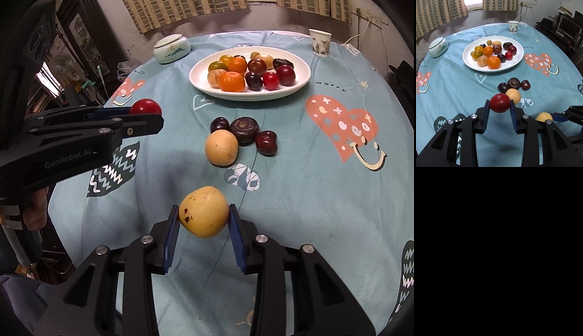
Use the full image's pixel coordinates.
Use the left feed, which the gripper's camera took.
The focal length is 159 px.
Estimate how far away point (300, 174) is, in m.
0.171
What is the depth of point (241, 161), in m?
0.203
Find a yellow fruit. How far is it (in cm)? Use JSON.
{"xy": [203, 211], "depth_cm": 9.6}
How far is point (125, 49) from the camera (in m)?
1.137
